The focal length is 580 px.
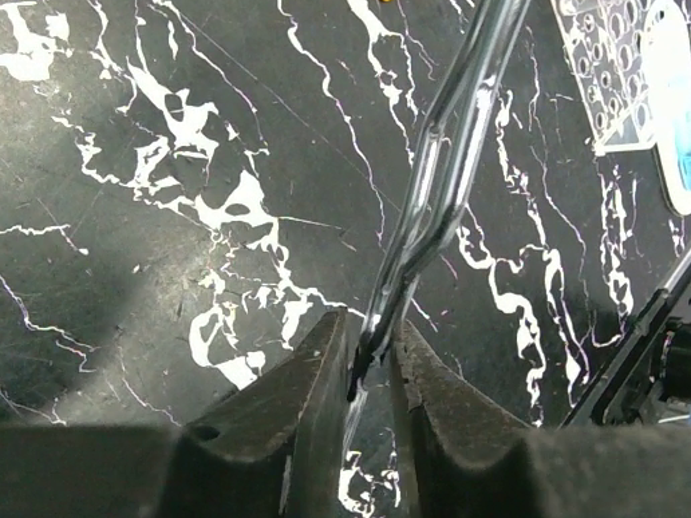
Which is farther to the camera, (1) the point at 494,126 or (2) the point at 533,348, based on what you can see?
(2) the point at 533,348

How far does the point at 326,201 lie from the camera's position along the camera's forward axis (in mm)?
247

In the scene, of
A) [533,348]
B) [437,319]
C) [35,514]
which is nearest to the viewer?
[35,514]

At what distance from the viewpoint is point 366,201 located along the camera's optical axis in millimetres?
259

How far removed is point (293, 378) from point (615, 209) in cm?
35.5

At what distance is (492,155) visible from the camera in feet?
1.013

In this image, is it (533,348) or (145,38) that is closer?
(145,38)

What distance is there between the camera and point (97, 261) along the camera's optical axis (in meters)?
0.194

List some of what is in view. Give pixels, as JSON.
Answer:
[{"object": "clear well plate", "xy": [622, 55]}, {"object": "metal scissor-like forceps", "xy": [447, 162]}]

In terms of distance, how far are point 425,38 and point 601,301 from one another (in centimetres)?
22.6

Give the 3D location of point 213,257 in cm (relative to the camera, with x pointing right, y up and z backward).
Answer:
(-4.9, 0.0, -21.8)

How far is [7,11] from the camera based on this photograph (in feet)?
0.570

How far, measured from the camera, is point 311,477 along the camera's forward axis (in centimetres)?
8.4

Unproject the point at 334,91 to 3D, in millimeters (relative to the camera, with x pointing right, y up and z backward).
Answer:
(-4, 71, -245)

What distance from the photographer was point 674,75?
0.422 m

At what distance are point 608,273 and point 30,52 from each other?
358 mm

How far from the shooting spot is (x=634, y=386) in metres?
0.414

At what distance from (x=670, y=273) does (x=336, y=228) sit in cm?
33.4
